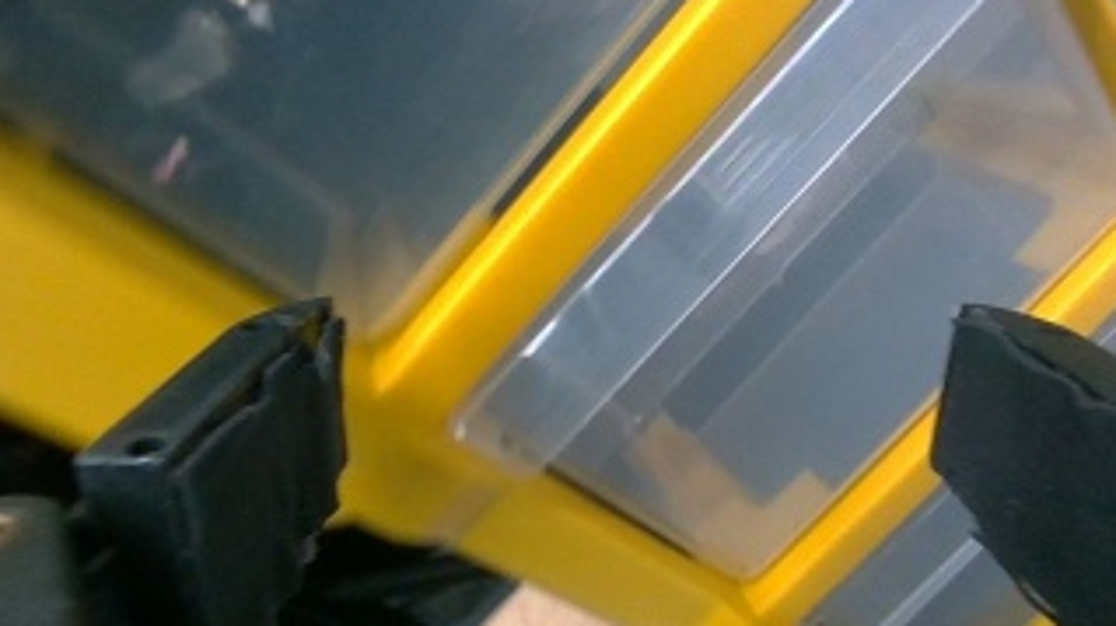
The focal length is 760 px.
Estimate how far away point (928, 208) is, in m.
0.13
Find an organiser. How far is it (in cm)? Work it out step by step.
Position in the image: (907, 173)
Opposite edges: (601, 496), (1059, 10)
Size in pixels = √((1059 − 601)² + (496 − 10)²) = 668 px
Real size ≈ 11.1 cm
Depth = focal length × real size / size in pixels = 760 × 11.1 / 668 = 12.6 cm
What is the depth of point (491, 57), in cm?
10.8
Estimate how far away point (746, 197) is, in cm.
11.1
